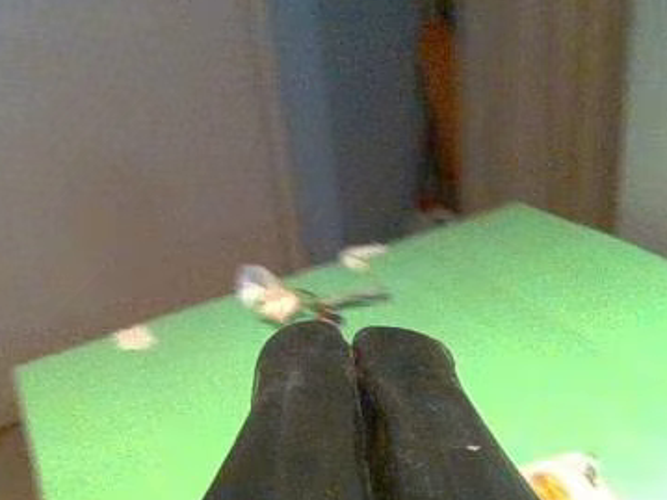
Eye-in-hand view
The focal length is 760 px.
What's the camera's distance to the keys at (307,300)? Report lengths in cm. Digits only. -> 73.2
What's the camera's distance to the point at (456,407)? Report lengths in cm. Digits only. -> 7.4
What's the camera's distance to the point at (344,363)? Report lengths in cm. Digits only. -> 8.5
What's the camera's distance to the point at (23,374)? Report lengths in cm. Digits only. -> 68.6
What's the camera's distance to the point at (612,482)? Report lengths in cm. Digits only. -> 48.7
